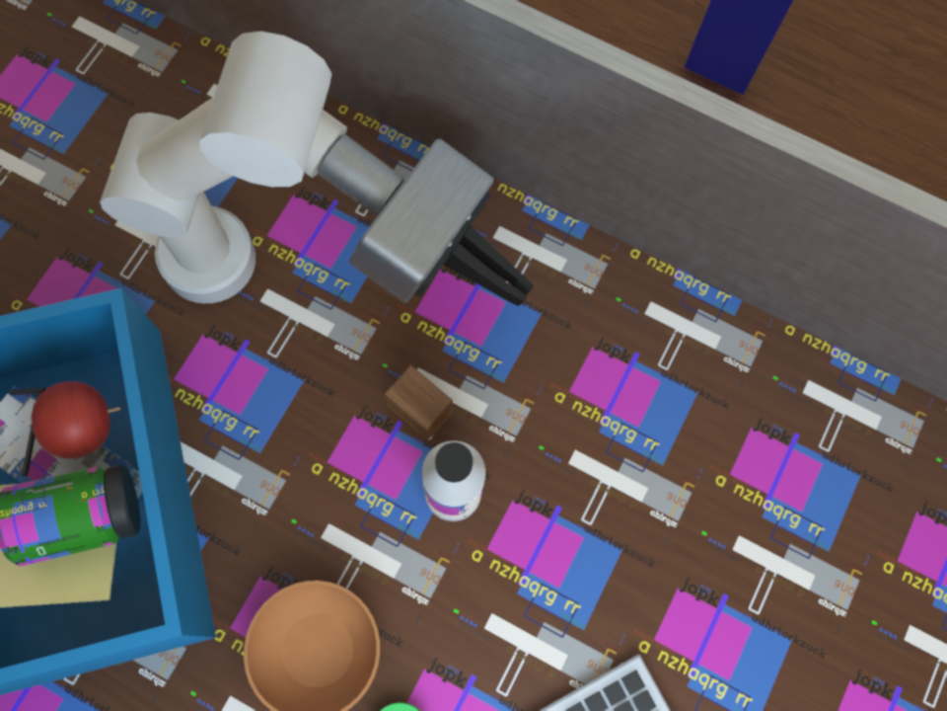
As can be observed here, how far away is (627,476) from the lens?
0.94m

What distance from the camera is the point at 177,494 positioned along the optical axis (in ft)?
2.85

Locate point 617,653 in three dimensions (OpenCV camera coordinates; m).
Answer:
(0.130, 0.270, 0.890)

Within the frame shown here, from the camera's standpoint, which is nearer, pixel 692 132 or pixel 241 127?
pixel 241 127

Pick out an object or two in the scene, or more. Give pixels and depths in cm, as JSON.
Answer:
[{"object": "hex key", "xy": [32, 434], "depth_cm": 83.9}, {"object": "bowl", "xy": [312, 649], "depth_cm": 88.1}]

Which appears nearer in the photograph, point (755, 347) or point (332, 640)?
point (332, 640)

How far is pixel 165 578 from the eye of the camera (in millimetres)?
783

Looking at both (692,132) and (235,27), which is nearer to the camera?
(692,132)

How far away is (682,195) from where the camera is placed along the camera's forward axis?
871mm

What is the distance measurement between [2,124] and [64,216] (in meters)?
0.13

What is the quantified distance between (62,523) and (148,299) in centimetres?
28.0

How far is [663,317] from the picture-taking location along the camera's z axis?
984 millimetres

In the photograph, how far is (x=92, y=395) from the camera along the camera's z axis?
0.82 metres

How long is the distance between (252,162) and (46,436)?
312 millimetres

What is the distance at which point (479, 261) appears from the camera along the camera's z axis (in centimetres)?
87.8

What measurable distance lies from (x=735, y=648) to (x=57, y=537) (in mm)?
591

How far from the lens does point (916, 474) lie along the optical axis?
37.18 inches

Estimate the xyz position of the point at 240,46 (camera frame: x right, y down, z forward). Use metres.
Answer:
(-0.154, -0.204, 0.649)
